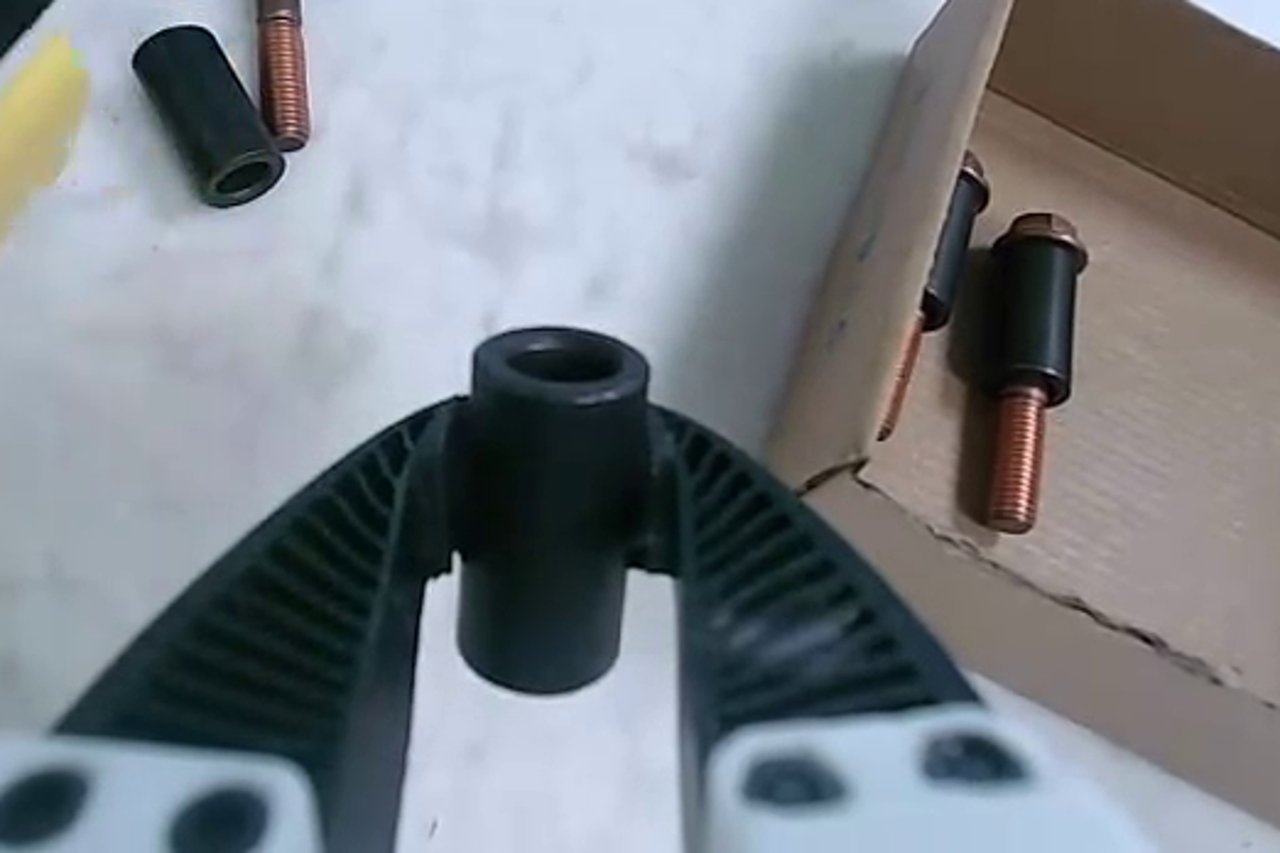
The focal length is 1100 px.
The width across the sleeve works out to 22 millimeters.
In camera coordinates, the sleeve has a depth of 123 millimeters.
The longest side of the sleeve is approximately 43 millimeters.
